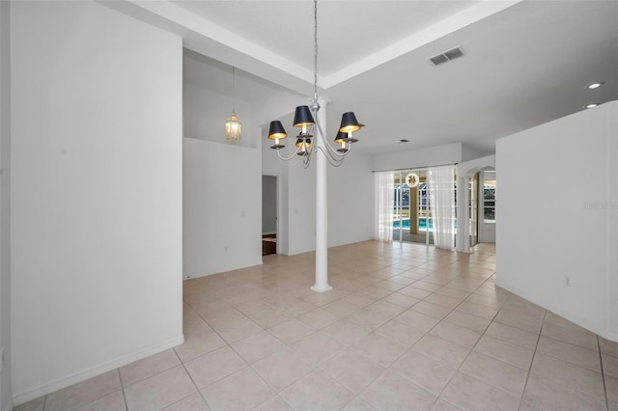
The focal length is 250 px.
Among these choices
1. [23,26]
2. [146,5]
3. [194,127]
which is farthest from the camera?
[194,127]

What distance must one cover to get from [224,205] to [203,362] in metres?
3.20

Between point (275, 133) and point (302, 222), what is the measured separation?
14.7 feet

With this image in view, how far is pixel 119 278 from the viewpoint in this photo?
85.0 inches

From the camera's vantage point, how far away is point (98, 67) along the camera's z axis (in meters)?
2.07

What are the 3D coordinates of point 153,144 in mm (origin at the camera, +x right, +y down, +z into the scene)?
(-1467, -577, 2322)

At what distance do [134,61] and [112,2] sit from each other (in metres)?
0.44

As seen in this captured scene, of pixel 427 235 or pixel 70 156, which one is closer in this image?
pixel 70 156

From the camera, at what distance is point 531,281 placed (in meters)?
3.51

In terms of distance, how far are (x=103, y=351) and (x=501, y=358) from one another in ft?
11.4

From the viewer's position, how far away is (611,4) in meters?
2.14

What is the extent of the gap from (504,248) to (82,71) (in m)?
5.72

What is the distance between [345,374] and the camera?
202 centimetres

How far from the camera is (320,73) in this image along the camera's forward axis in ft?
11.9

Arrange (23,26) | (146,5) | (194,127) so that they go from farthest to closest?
(194,127) → (146,5) → (23,26)

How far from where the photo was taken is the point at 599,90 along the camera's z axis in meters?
3.85

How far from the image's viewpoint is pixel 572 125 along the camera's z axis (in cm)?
292

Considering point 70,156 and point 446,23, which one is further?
point 446,23

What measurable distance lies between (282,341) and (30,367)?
192 cm

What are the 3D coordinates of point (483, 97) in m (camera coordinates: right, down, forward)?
(2.90, -1.79, 4.11)

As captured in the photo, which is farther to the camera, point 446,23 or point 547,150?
point 547,150

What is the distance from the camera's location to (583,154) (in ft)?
9.19

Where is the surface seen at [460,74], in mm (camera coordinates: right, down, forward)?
(2033, -1760, 3320)
